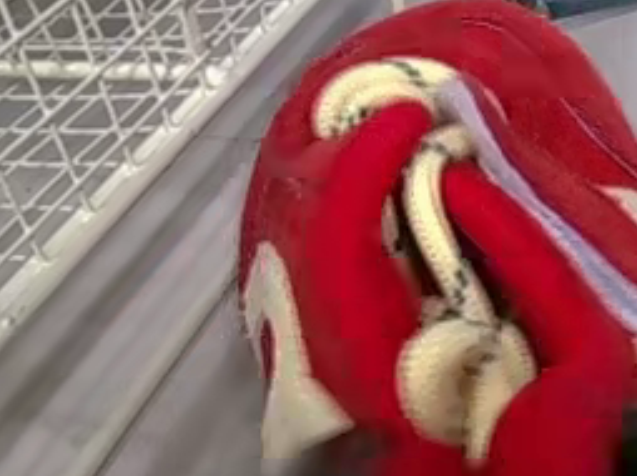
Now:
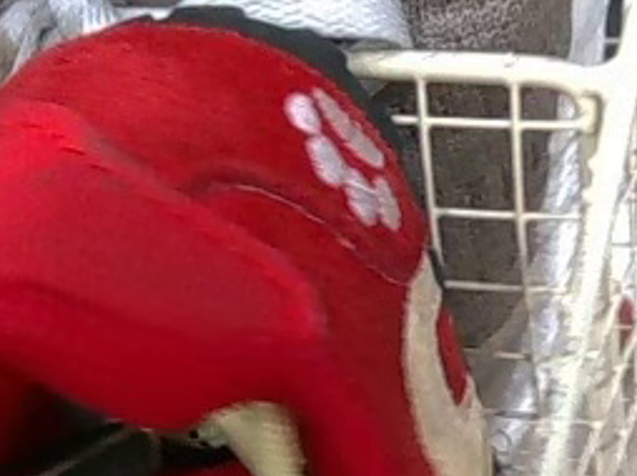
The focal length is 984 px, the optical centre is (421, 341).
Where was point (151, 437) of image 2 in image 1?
on the gripper
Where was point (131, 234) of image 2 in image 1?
moved
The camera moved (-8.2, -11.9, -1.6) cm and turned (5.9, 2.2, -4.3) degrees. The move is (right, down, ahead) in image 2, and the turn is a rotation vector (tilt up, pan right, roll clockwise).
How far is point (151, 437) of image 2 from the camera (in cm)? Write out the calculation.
In image 1: it moves with the camera, so can't triangulate
Depth by eye ≈ 9.1 cm
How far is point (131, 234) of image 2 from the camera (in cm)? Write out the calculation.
In image 1: it moved, so can't triangulate
Depth by eye ≈ 7.9 cm
